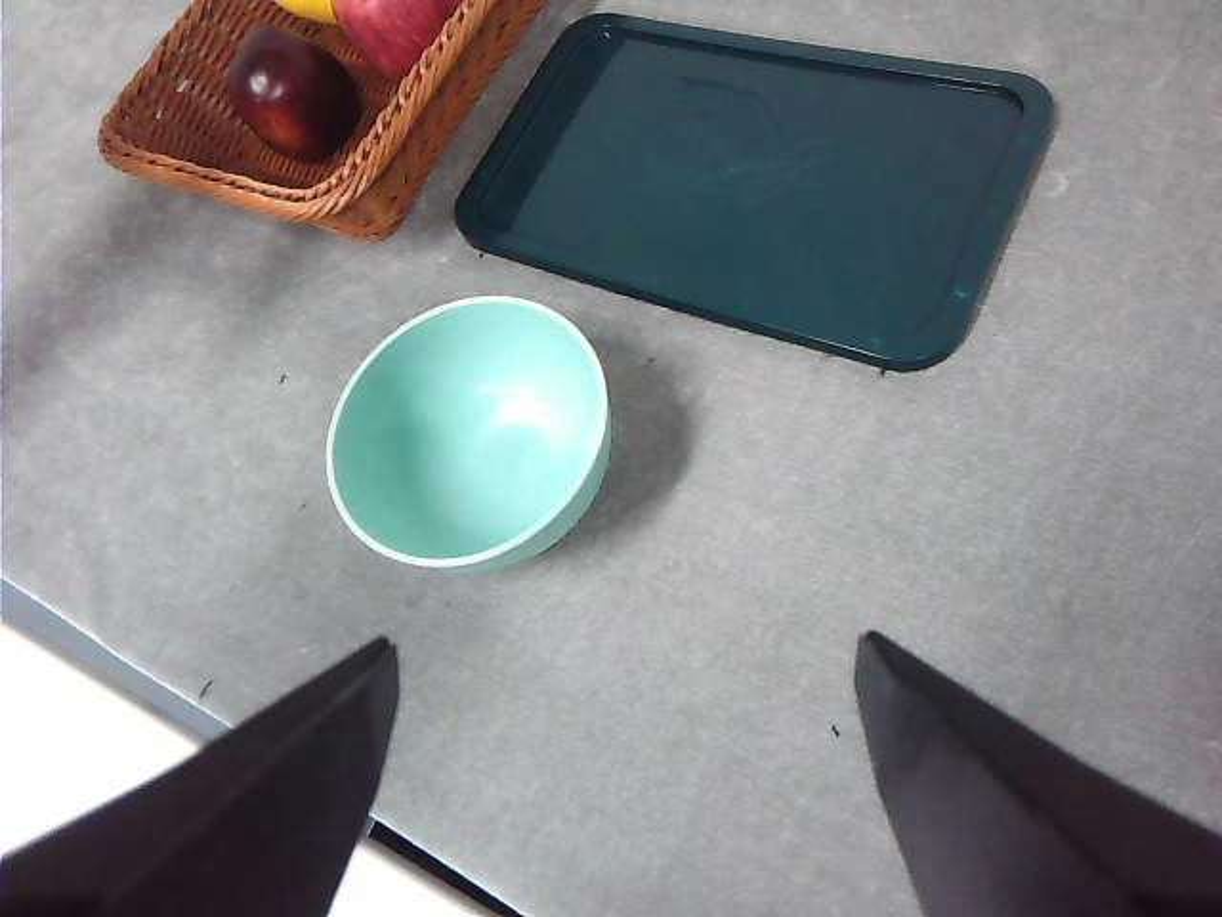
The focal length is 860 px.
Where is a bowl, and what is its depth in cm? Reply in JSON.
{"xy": [468, 438], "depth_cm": 39.0}
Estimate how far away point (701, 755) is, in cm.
32.2
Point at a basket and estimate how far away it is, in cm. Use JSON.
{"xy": [172, 128], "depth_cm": 50.2}
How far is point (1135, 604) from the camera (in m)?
0.31
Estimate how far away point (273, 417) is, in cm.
44.2
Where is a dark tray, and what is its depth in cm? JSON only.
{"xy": [812, 195], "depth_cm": 40.9}
